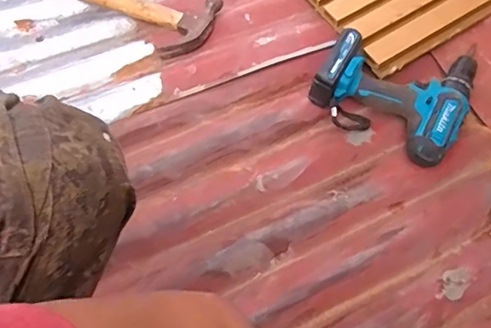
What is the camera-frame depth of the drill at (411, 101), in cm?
70.0
